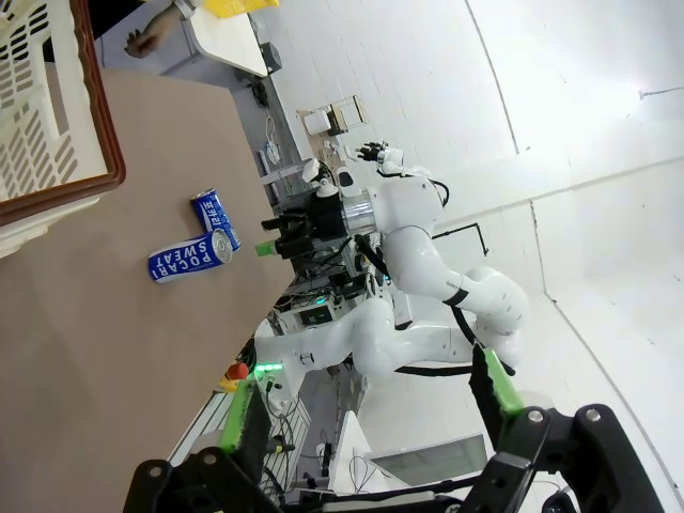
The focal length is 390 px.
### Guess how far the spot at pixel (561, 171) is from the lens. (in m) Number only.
3.83

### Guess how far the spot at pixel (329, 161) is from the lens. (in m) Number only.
2.77

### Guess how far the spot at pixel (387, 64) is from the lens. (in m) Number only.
3.76

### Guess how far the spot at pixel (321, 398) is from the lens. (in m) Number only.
3.43

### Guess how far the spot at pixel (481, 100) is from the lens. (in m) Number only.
3.71

